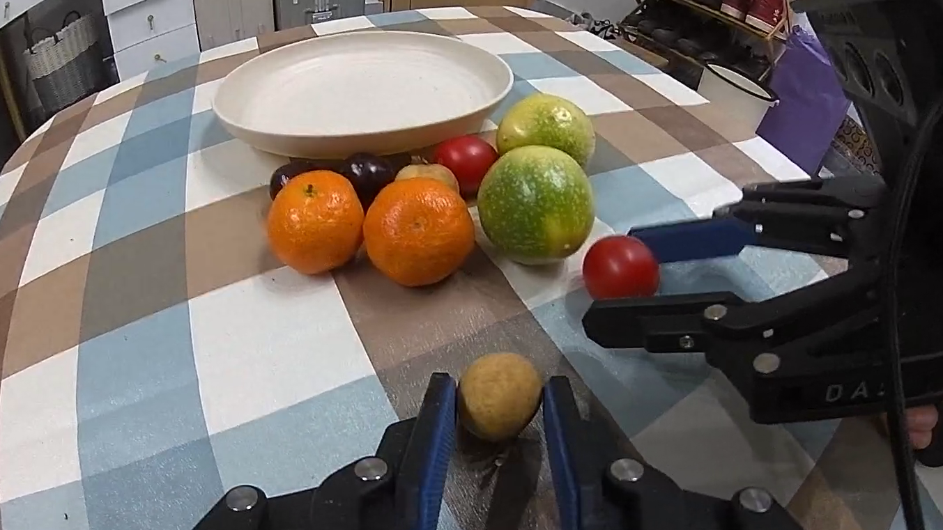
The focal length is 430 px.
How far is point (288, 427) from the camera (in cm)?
15.6
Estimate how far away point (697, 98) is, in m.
0.483
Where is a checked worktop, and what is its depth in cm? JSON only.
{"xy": [162, 342], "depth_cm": 16.8}
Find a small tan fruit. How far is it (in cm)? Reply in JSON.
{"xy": [500, 404], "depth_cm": 12.7}
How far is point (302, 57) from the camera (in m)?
0.357
